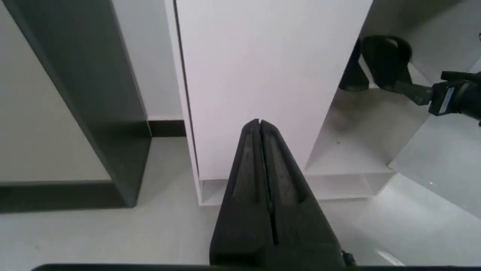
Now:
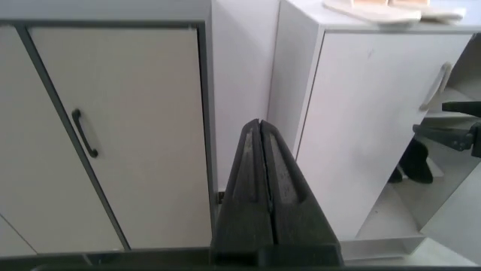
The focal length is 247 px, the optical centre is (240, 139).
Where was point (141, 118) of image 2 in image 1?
out of view
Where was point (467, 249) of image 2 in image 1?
[443, 181]
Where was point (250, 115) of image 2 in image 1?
[162, 5]
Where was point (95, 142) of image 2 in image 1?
out of view
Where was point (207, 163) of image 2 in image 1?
[20, 27]
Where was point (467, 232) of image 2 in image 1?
[445, 158]
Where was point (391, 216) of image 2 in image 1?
[355, 147]
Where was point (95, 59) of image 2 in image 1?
out of view
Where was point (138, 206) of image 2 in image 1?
out of view
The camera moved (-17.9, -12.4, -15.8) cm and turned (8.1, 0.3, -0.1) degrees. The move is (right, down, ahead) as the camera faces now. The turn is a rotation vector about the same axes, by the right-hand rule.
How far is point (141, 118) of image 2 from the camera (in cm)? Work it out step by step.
In image 1: out of view, so can't triangulate
Estimated depth ≈ 36.4 cm
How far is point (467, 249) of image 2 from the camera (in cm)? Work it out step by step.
In image 1: (443, 181)
Lens distortion: small
With the camera's turn undone = (443, 181) rotated by (-8.1, -0.3, 0.1) degrees = (448, 218)
Disparity in y = 218 - 249 = -31 px
Pixels from centre = 218 - 139 = 79 px
Depth = (focal length × move down - pixels from centre × move ahead) / disparity = (247 × (-12.4) - 79 × (-15.8)) / (-31) = (-3062.8 - (-1248.2)) / (-31) = -1814.6 / (-31) = 58.5 cm
